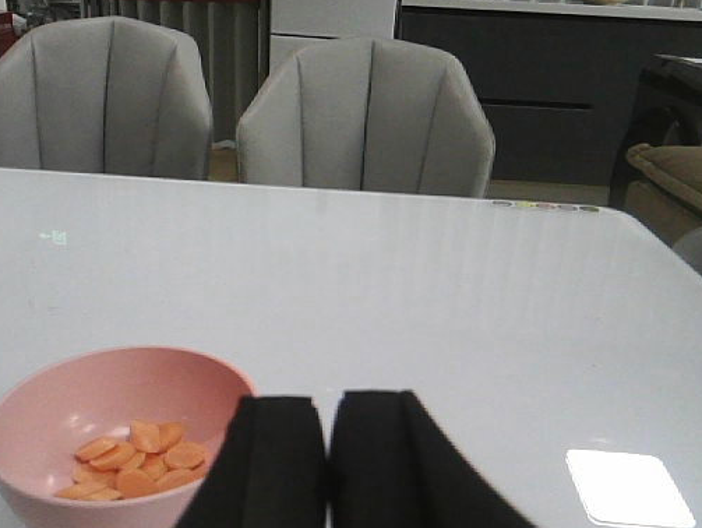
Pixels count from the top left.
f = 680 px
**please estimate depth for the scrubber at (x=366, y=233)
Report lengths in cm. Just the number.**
scrubber not visible

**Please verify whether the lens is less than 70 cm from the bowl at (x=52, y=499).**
yes

